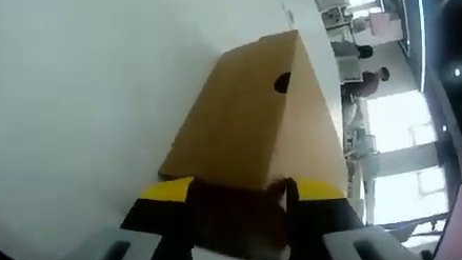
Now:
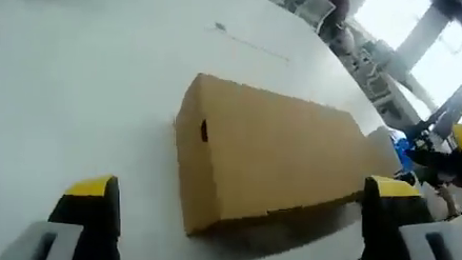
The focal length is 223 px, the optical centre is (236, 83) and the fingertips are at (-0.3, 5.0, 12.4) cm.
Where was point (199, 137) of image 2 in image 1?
[270, 85]
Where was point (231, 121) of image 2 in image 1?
[300, 91]
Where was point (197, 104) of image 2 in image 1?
[283, 56]
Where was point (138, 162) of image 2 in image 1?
[168, 75]
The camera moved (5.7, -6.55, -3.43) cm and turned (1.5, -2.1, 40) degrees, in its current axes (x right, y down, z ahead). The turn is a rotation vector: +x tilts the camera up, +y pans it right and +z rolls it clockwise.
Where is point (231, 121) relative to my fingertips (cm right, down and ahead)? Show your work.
Same point in image 1: (300, 91)
Lens distortion: small
With the camera's turn undone = (300, 91) rotated by (-1.5, 2.1, -40) degrees = (300, 50)
Parallax in y = 50 − 121 = -71 px
Pixels from centre = 50 − 83 = -33 px
Depth = (focal length × move down − pixels from centre × move ahead) ÷ parallax = (223 × (-6.55) − (-33) × (-3.43)) ÷ (-71) = (-1460.65 − 113.19) ÷ (-71) = -1573.84 ÷ (-71) = 22.2 cm
Right of the camera = (x − centre x) × depth ÷ focal length = (231 − 236) × 22.2 ÷ 223 = -0.5 cm
Down from the camera = (y − centre y) × depth ÷ focal length = (121 − 83) × 22.2 ÷ 223 = 3.8 cm
From the fingertips = (right, down, depth) − fingertips = (-0.5, 3.8, 22.2) − (-0.3, 5.0, 12.4) = (-0.2, -1.2, 9.8) cm
Would closing now pinch that exact spot? no
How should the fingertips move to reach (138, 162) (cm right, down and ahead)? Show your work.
Same point in image 1: (168, 75)
Lens distortion: too large to triangulate
Depth ≈ 22.4 cm
Right of the camera ≈ -11.2 cm
Down from the camera ≈ 9.0 cm
From the fingertips = (right, down, depth) − fingertips = (-11.2, 9.0, 22.4) − (-0.3, 5.0, 12.4) = (-10.9, 4.0, 10.0) cm
Would closing now pinch that exact spot? no
